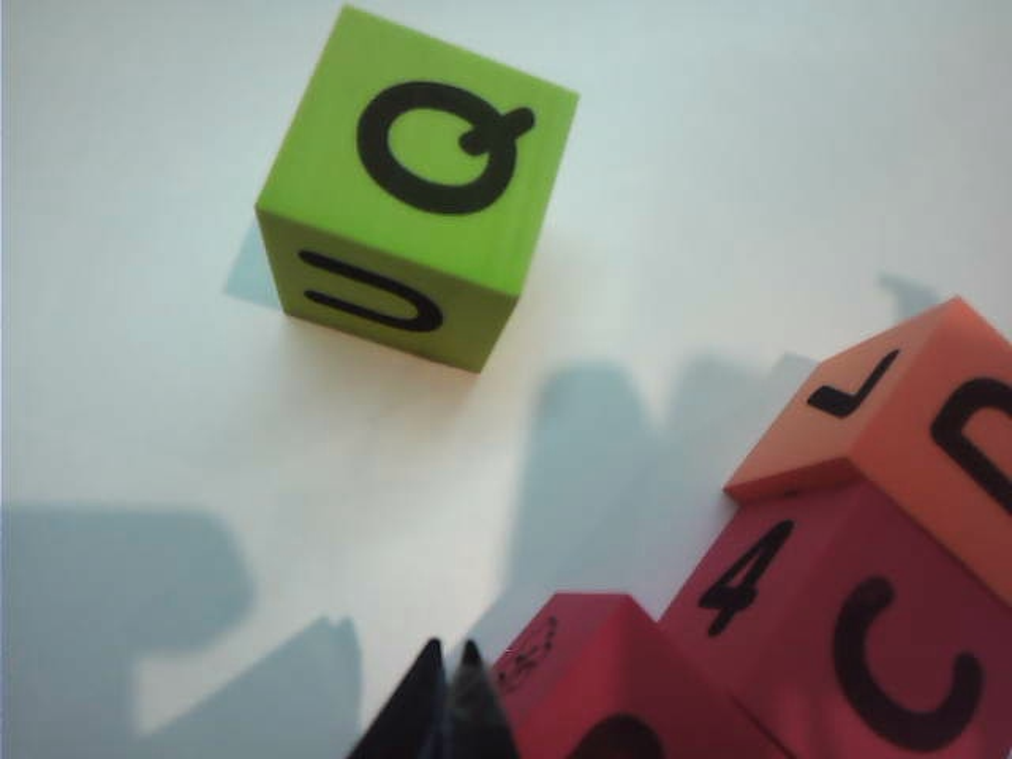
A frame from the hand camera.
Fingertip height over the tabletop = 7.4 centimetres
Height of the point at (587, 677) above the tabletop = 5.1 centimetres
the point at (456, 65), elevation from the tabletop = 5.0 centimetres
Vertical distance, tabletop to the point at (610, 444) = 0.0 centimetres
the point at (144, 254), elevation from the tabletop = 0.0 centimetres
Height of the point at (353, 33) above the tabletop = 5.0 centimetres
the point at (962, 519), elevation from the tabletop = 5.0 centimetres
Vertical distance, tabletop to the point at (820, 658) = 5.0 centimetres
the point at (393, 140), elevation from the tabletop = 5.0 centimetres
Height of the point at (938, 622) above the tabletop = 5.0 centimetres
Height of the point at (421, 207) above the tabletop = 5.0 centimetres
